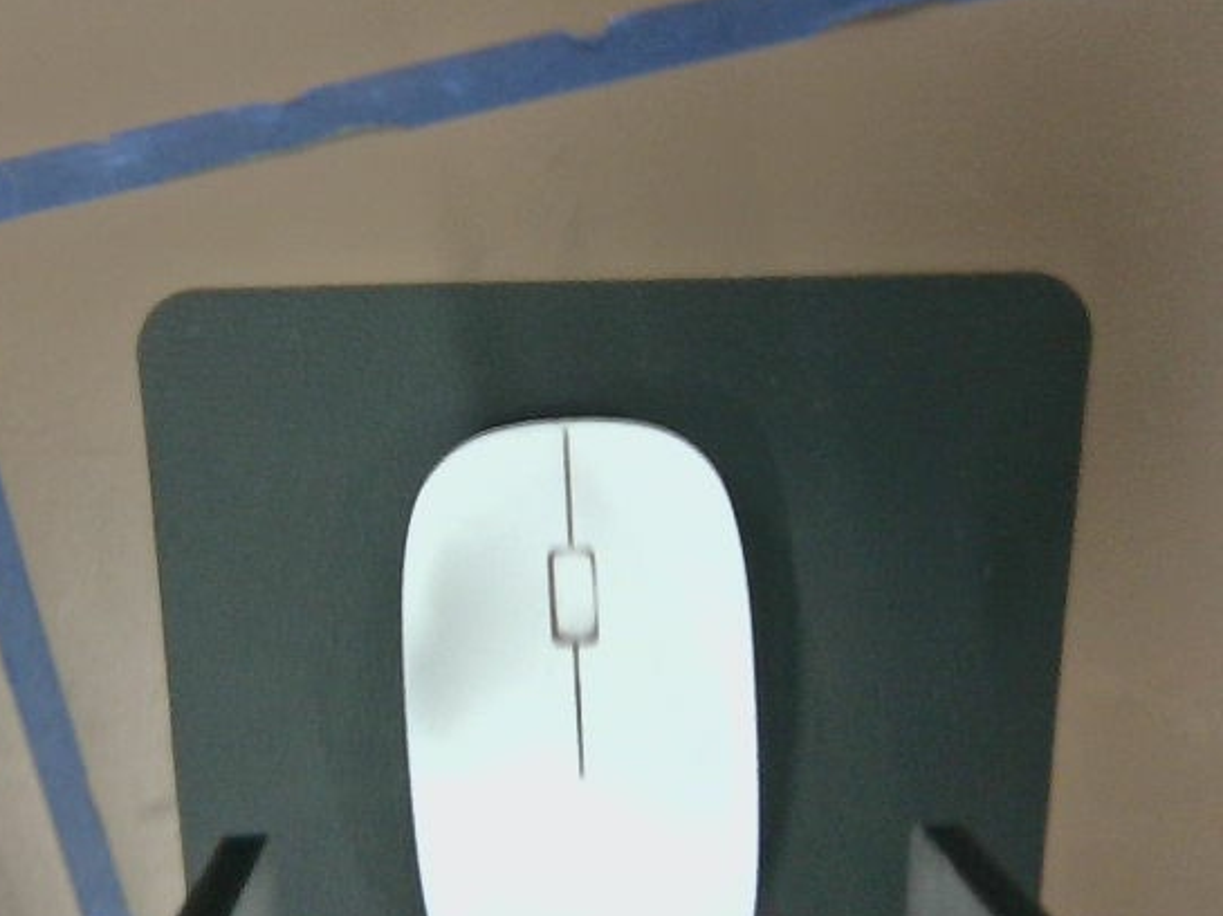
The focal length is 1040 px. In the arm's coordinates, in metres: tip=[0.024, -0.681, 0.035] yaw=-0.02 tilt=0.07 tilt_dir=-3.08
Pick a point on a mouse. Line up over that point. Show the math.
Mouse: pixel (580, 728)
Where the gripper would land: (585, 801)
Gap right in the picture: about -0.001 m
Gap up in the picture: about 0.014 m
Picture right, in the arm's axes = (cos(yaw), sin(yaw)) = (cos(-0.02), sin(-0.02)) = (1.000, -0.020)
Picture up, in the arm's axes = (-sin(yaw), cos(yaw)) = (0.020, 1.000)
Move = gap right * picture right + gap up * picture up = -0.001 * (1.000, -0.020) + 0.014 * (0.020, 1.000) = (-0.001, 0.014) m
Goal = tip + move = (0.024, -0.681) + (-0.001, 0.014) = (0.023, -0.667) m
Length of the move = sqrt((-0.001)^2 + 0.014^2) = 0.014 m
Lined up before the move (within 0.02 m)? 0.014 < 0.02, so yes
